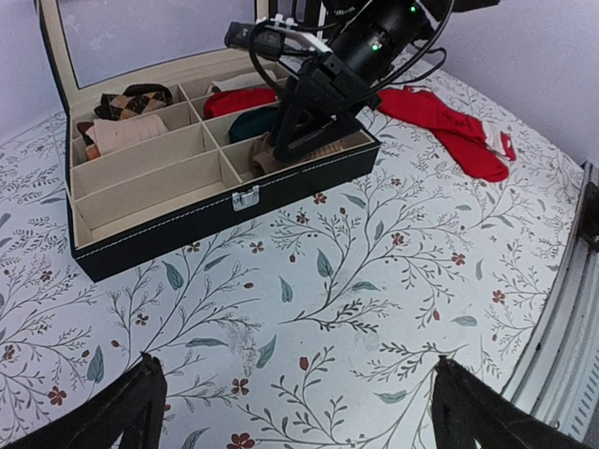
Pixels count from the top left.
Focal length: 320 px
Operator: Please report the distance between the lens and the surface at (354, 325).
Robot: The surface at (354, 325) sits about 10.3 inches away.
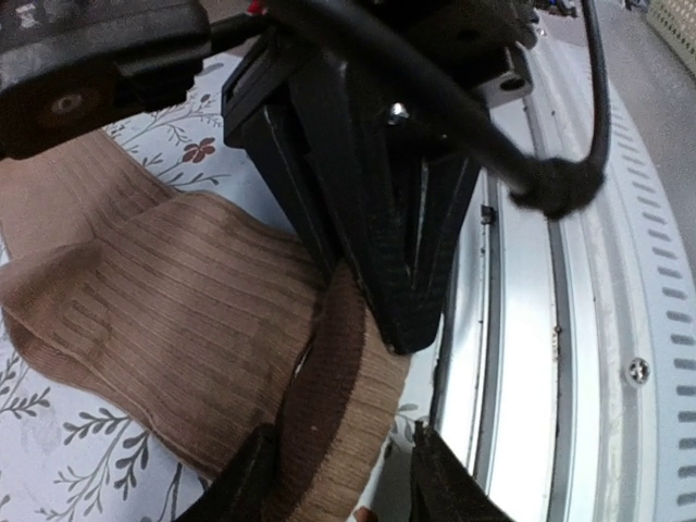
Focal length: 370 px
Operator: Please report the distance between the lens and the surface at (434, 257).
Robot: The surface at (434, 257) sits about 3.9 inches away.
